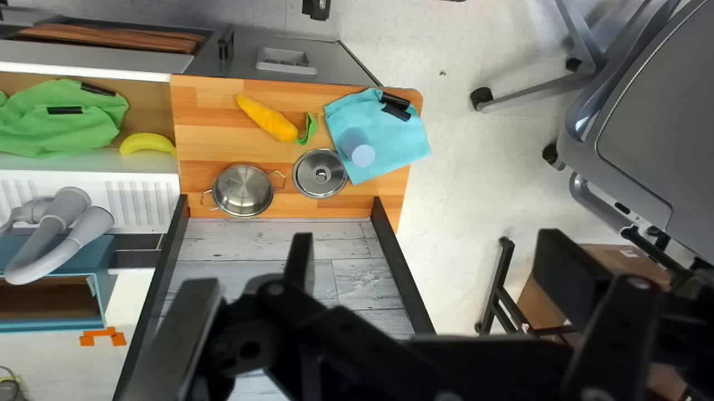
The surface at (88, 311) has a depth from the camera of 58 cm.
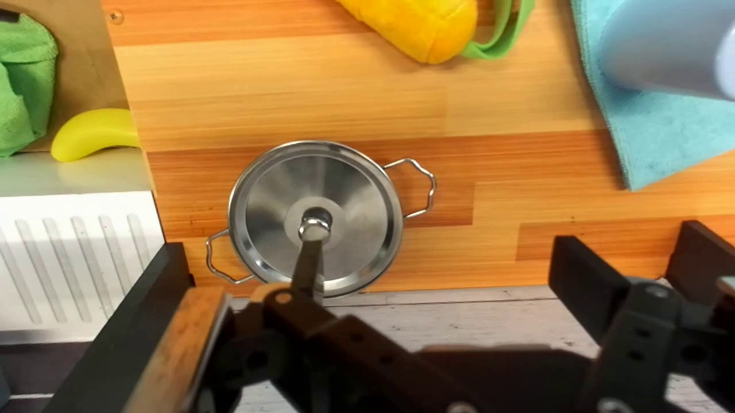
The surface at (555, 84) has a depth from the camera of 24 cm.
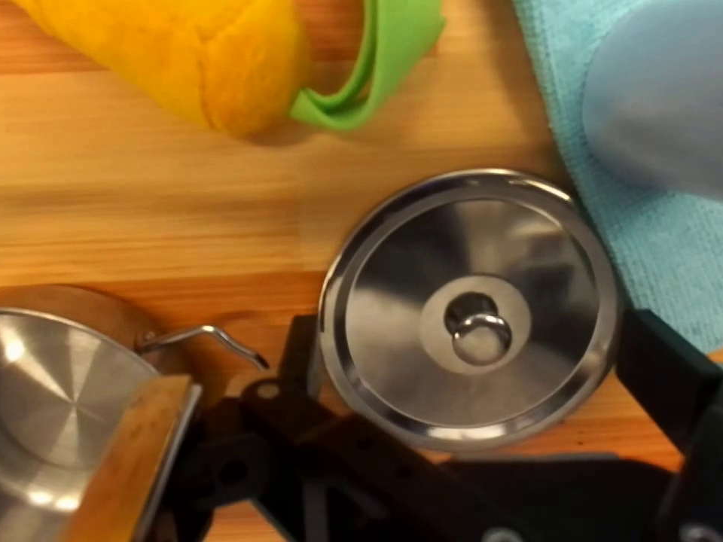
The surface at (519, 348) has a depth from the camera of 17 cm.
